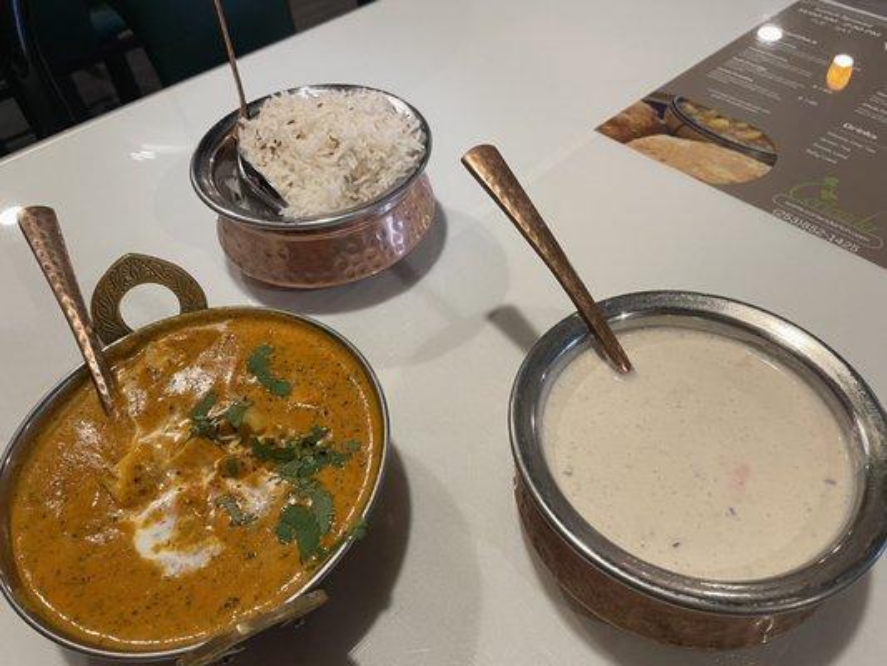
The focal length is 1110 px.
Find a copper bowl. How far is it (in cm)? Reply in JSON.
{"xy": [656, 585], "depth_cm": 38.7}
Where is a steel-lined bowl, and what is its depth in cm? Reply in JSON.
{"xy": [315, 233], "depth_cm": 53.6}
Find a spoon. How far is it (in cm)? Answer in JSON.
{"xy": [541, 242], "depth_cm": 48.8}
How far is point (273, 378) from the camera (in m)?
0.48
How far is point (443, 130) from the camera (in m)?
0.70
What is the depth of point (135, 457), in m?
0.45
